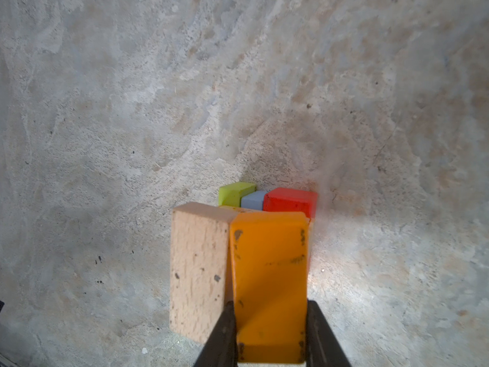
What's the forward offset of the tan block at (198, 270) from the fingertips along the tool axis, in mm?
Approximately 8 mm

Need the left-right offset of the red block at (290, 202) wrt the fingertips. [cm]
1.2 cm right

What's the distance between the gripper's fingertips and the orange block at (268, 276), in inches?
Approximately 1.0 in

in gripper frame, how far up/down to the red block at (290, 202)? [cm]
2.8 cm up

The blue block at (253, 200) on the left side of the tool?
Yes

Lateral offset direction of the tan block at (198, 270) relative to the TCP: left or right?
Left

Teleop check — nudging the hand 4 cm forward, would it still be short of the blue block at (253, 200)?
Yes

